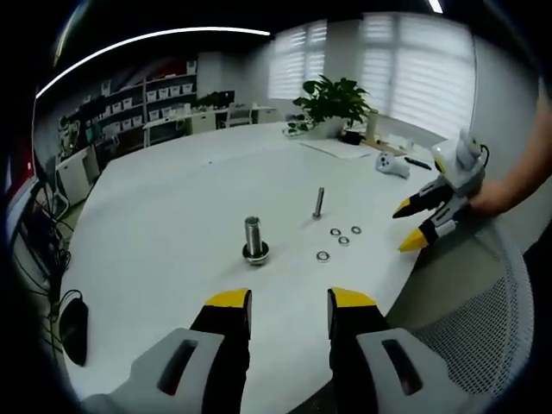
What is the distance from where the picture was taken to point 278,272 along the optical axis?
9.20 inches

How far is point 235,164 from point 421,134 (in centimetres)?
235.3

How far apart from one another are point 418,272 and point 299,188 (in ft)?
1.020

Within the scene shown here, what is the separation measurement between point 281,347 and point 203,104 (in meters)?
3.625

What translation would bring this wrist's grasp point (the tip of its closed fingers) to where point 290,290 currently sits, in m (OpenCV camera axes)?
(0.007, 0.050, 0.088)

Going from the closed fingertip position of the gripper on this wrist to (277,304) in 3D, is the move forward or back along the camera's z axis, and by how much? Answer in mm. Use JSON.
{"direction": "forward", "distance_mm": 70}

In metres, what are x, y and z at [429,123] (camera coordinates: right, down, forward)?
(1.843, -1.109, 1.614)

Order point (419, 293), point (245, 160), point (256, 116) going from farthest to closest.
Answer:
1. point (256, 116)
2. point (245, 160)
3. point (419, 293)

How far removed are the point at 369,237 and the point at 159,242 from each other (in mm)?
368

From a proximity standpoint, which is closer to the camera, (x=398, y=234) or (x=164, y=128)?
(x=398, y=234)

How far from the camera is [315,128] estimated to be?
0.846 m

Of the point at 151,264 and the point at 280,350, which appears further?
the point at 151,264

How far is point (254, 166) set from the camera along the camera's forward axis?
52.0cm

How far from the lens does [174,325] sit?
0.151 m

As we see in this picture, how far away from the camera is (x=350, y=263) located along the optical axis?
250mm

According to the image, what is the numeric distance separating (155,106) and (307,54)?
3.844 meters

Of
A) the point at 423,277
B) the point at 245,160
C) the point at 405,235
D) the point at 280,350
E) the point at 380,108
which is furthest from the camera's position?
the point at 380,108

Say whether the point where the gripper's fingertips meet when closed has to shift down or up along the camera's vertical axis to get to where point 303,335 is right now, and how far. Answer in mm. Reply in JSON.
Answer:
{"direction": "down", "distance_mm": 85}

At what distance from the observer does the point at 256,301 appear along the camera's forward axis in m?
0.196

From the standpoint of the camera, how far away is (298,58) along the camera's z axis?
268.9 centimetres

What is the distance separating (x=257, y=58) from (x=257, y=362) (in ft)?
17.183

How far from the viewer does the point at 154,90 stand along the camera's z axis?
300.6 centimetres

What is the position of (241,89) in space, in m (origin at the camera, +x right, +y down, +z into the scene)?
(-1.260, -3.362, 4.182)

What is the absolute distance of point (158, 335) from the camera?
133mm

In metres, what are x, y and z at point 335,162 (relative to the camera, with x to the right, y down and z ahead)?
(0.167, -0.162, 0.597)

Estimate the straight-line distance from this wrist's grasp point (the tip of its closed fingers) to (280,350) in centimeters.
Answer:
9.8

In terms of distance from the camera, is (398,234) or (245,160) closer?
(398,234)
